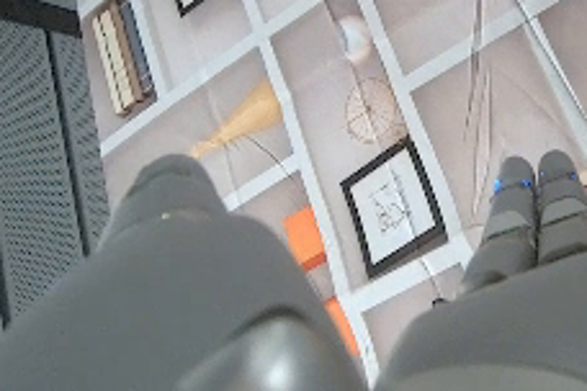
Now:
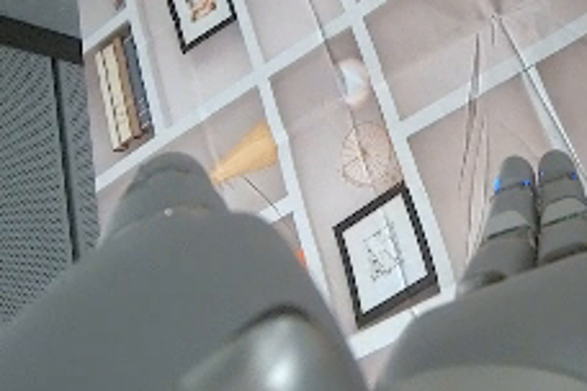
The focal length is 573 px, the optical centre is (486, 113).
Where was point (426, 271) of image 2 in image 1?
[433, 222]
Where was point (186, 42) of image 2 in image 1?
[184, 5]
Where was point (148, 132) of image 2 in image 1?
[150, 96]
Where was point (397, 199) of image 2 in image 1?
[403, 153]
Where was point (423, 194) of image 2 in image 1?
[428, 146]
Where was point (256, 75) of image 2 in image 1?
[255, 36]
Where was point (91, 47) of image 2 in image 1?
[87, 13]
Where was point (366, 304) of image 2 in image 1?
[376, 256]
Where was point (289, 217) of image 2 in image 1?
[296, 175]
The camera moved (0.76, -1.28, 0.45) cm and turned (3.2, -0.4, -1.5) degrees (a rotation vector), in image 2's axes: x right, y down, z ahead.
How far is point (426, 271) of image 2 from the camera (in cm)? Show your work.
Same point in image 1: (433, 222)
Lens distortion: small, but non-square pixels can throw off triangulation
Estimated depth ≈ 56.6 cm
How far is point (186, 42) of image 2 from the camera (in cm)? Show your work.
Same point in image 1: (184, 5)
Lens distortion: small, but non-square pixels can throw off triangulation
Estimated depth ≈ 74.9 cm
